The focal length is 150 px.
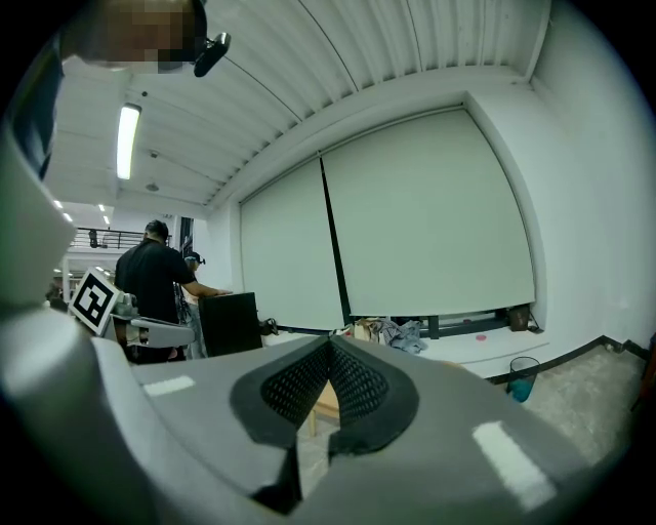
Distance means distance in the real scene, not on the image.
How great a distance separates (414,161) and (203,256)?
13.153 ft

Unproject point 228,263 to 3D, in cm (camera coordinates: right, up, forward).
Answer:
(-165.1, -5.3, 225.4)

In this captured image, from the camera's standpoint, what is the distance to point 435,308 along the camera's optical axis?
44.07 inches

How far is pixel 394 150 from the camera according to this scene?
1.266 m

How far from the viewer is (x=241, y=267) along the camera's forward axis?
7.687ft

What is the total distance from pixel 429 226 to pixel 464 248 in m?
0.343

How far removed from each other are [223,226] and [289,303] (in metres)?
1.833

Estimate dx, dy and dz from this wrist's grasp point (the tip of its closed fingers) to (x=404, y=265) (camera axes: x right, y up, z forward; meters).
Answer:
(0.656, 0.007, 1.150)

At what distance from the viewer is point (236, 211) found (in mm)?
2388

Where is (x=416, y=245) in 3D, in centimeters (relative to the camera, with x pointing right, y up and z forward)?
(74.1, 12.1, 120.6)

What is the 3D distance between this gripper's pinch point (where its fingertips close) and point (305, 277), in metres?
1.655

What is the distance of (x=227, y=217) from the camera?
231.5cm

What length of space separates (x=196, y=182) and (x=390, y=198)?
2.944 metres

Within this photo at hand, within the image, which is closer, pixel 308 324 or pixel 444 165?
pixel 444 165

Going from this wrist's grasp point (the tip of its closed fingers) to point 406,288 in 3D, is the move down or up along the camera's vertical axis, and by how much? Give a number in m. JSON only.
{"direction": "down", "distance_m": 0.198}

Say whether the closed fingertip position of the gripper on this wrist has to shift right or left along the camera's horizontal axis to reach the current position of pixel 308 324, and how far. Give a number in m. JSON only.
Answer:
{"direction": "left", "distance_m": 0.243}

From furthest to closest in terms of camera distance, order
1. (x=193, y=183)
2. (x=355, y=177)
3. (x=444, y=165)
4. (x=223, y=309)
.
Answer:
(x=193, y=183) → (x=355, y=177) → (x=444, y=165) → (x=223, y=309)

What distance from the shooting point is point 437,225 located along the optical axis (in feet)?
3.672

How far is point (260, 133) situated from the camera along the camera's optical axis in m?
1.492

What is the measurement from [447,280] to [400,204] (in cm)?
76.5

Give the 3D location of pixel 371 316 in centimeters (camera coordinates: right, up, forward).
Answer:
(40.2, -53.9, 139.3)

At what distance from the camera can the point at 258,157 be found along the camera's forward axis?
182.2 centimetres

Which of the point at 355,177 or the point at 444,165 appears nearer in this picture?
the point at 444,165

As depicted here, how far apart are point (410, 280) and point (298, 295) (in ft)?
3.998

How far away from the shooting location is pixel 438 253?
111.8 cm

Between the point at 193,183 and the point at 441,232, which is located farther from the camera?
the point at 193,183

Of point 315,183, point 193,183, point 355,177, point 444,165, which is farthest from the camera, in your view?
point 193,183
